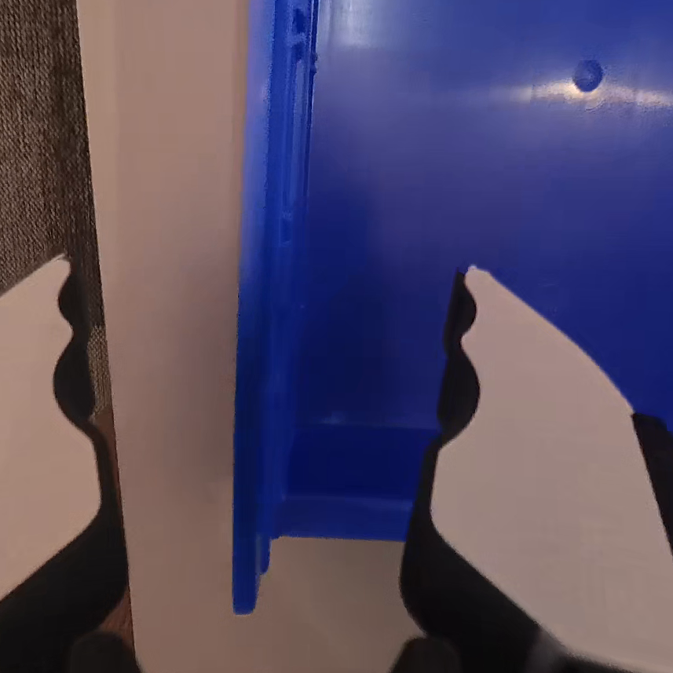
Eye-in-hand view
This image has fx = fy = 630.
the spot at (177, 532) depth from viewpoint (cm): 26.0
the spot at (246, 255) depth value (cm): 12.5
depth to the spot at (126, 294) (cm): 22.9
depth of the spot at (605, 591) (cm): 7.0
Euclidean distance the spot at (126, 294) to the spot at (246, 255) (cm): 12.1
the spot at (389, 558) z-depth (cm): 27.2
